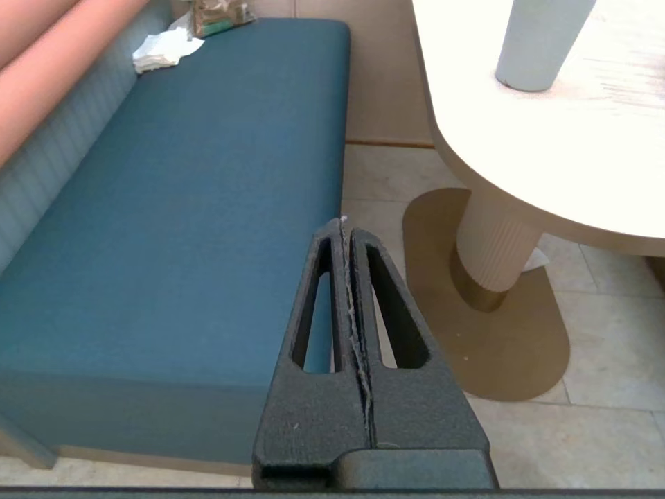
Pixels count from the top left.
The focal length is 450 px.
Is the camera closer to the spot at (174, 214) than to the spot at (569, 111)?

No.

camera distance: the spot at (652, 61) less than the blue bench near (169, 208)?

Yes.

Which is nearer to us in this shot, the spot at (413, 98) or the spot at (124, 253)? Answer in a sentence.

The spot at (124, 253) is the nearer one.

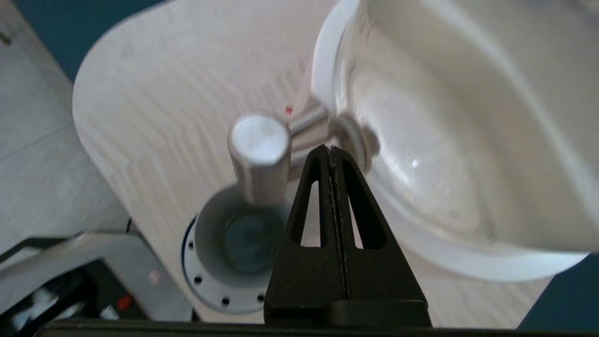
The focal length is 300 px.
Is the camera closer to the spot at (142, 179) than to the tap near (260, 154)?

No.

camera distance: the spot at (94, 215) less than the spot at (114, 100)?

No.

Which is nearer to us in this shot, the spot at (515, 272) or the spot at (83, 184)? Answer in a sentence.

The spot at (515, 272) is the nearer one.

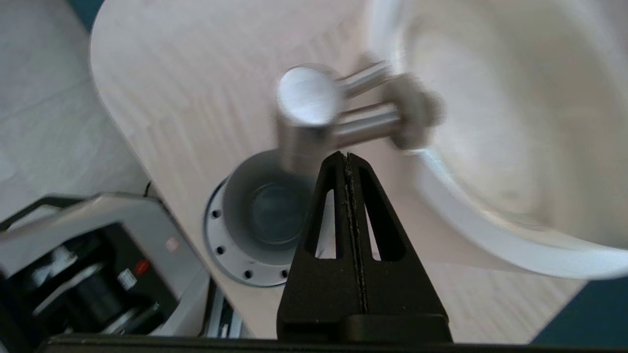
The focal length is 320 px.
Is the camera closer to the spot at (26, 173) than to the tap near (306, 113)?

No.

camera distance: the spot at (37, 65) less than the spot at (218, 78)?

No.

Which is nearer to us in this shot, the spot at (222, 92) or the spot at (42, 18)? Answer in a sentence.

The spot at (222, 92) is the nearer one.

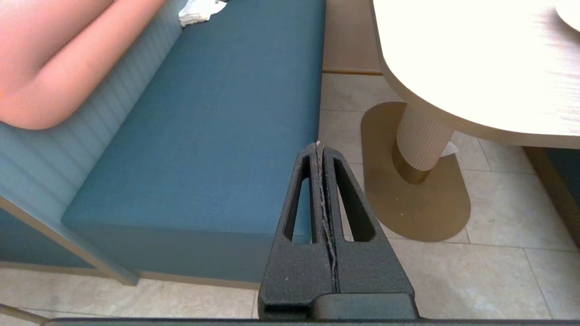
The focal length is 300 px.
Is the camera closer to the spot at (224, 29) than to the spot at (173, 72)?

No.

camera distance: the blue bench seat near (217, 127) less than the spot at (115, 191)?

No.

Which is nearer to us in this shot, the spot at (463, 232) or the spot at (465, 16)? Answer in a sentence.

The spot at (465, 16) is the nearer one.

